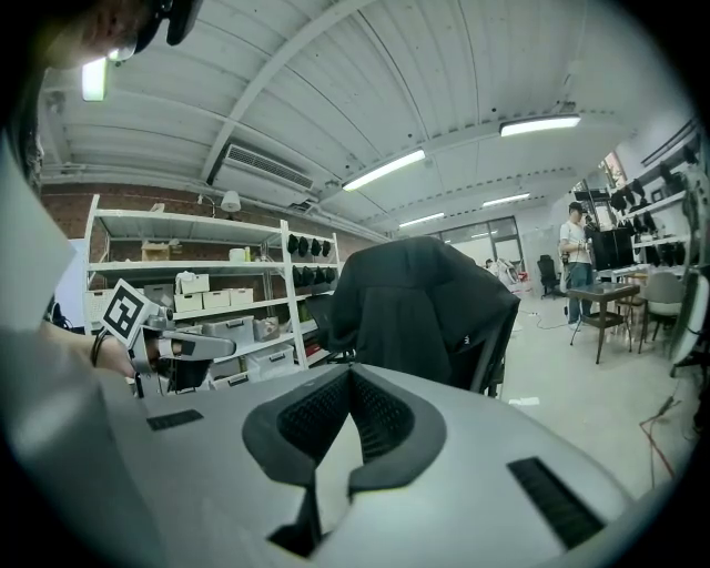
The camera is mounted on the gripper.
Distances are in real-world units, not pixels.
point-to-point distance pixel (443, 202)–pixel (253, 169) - 3.94 m
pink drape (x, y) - No pink drape in this image
